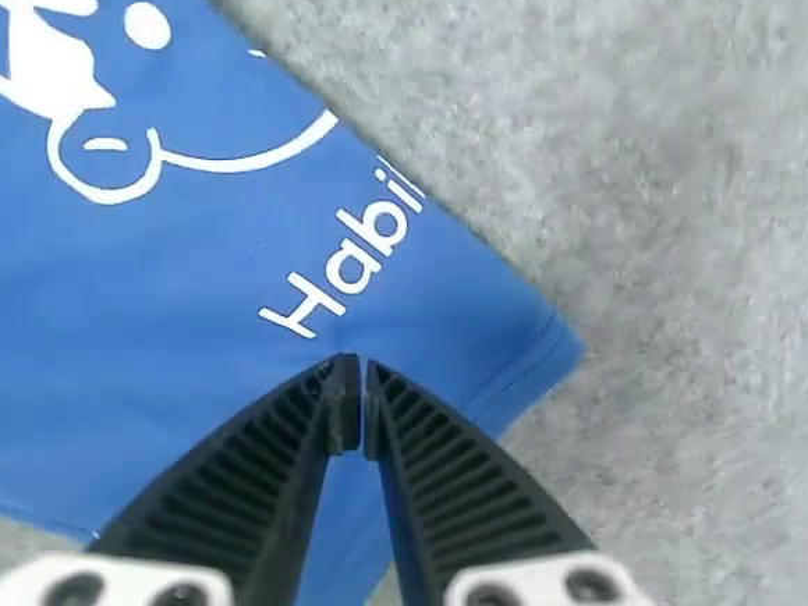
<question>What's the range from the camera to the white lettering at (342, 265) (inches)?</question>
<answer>About 7.7 in</answer>
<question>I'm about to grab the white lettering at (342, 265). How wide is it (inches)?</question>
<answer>About 0.6 in</answer>
